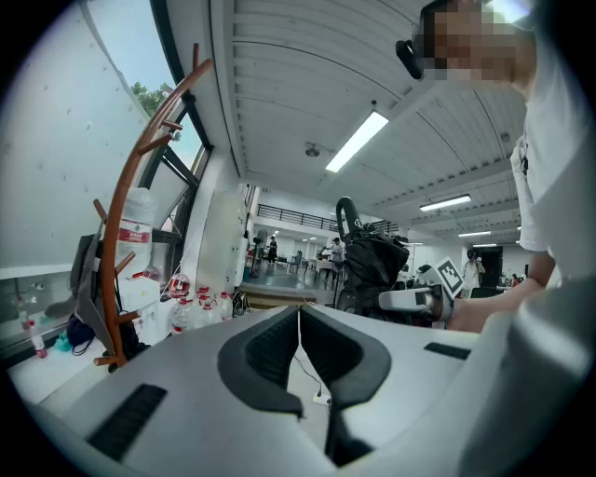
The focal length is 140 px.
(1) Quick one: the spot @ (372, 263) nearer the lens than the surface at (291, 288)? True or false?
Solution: True.
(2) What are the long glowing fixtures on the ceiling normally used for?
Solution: Lighting the room
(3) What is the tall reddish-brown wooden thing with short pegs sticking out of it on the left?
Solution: It is a wooden coat stand.
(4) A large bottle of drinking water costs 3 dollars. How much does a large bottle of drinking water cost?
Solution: 3 dollars
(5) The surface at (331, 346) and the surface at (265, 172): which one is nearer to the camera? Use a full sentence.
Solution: Of the surface at (331, 346) and the surface at (265, 172), the shallower in depth is the surface at (331, 346).
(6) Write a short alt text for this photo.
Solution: A wide-angle view past a black two-fingered gripper into a bright indoor workspace, with a person in a white top on the right.
